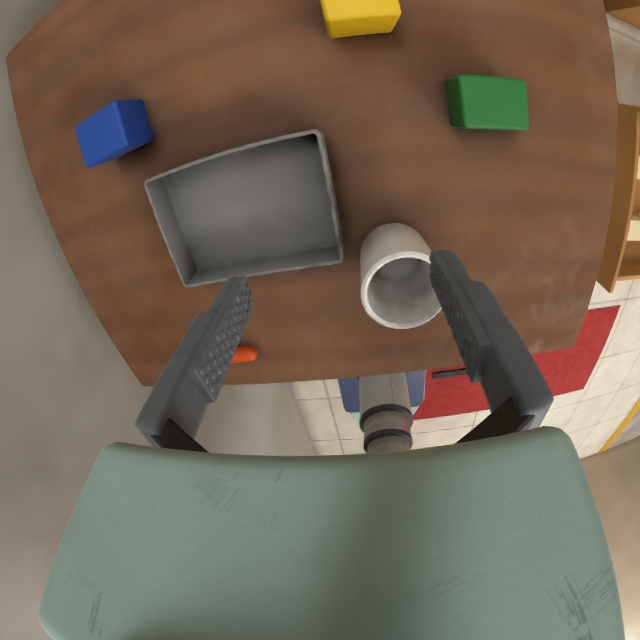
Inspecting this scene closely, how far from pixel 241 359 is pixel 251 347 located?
0.056 ft

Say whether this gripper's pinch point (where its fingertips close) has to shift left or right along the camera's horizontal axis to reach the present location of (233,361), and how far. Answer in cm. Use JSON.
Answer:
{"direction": "left", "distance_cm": 10.1}

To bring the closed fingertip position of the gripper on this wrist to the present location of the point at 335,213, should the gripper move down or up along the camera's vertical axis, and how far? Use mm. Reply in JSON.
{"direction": "up", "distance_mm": 56}

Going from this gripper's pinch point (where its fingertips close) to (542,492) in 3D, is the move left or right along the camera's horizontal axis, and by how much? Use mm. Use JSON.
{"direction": "right", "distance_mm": 21}

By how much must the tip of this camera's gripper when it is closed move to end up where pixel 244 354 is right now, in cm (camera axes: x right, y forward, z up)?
(-8.7, 18.0, -5.4)

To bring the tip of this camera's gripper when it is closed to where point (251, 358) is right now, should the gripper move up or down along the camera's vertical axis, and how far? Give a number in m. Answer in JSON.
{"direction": "down", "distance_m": 0.059}

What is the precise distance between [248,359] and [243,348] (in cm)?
1.3

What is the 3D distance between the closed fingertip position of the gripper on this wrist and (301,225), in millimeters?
123

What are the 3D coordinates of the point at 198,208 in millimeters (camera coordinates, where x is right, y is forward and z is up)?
(-102, 234, 94)

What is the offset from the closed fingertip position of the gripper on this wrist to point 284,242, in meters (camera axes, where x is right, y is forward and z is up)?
(-0.037, 0.116, 0.046)

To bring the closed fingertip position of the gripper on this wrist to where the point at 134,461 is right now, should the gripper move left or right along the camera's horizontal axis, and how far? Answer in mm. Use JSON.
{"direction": "left", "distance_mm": 41}

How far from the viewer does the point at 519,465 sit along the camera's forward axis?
3.3cm

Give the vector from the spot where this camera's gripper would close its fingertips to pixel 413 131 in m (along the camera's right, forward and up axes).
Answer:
(0.061, 0.056, 0.120)

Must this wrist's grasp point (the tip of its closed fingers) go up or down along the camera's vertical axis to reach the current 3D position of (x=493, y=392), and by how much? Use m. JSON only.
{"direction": "down", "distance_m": 0.038}

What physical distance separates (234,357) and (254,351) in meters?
0.02

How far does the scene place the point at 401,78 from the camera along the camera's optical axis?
0.546ft

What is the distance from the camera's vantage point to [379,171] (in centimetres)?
21.1

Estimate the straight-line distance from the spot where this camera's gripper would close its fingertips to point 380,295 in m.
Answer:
0.11

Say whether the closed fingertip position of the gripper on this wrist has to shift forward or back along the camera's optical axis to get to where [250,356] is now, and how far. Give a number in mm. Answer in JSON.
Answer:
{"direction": "forward", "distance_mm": 180}

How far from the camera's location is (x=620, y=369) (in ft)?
4.37
